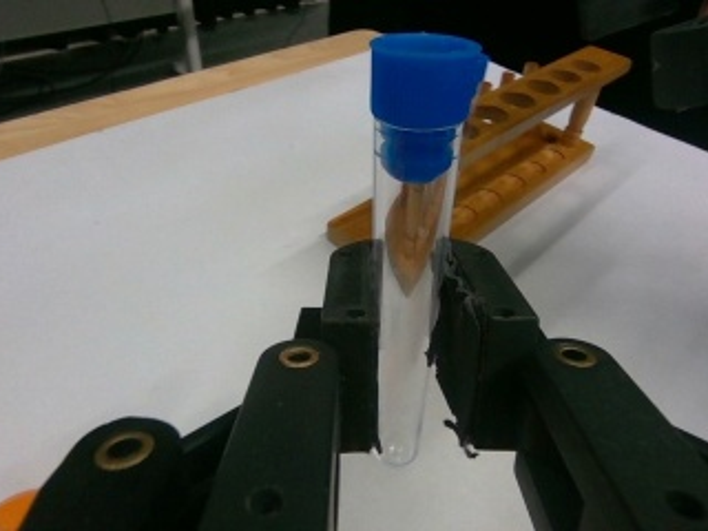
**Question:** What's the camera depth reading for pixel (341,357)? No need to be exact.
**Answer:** around 8 cm

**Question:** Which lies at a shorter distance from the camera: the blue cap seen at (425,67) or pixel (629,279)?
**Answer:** the blue cap seen at (425,67)

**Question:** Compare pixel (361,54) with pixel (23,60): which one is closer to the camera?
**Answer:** pixel (361,54)

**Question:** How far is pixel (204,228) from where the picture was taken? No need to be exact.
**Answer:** around 31 cm

